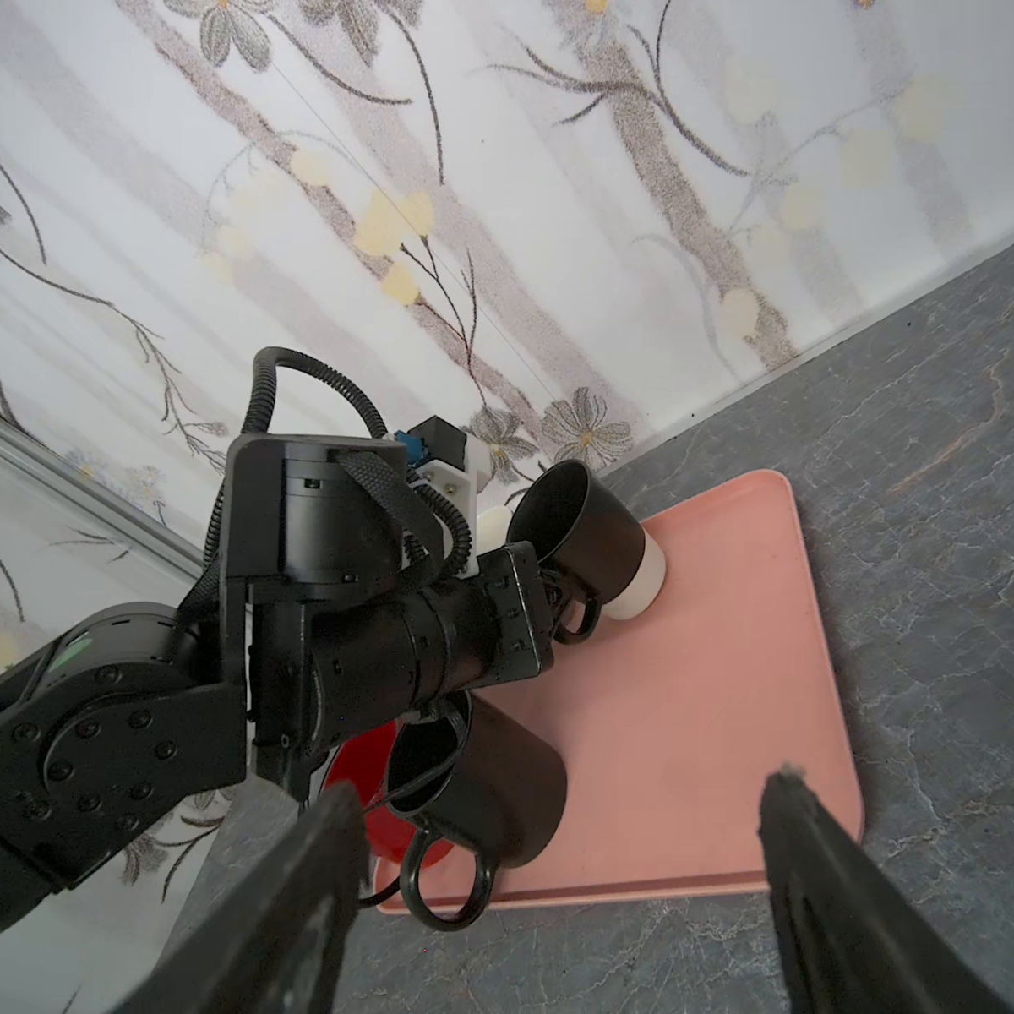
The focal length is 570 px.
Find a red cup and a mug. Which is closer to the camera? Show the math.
Red cup: at (364, 762), depth ≈ 46.7 cm
Mug: at (494, 797), depth ≈ 35.7 cm
Comparison: 35.7 < 46.7
Closer: mug
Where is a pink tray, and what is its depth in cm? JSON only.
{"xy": [691, 699], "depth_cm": 37.7}
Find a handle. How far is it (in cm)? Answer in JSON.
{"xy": [427, 836], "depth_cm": 35.0}
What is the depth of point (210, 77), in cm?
48.2
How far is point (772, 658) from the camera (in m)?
0.356
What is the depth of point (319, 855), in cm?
7.5
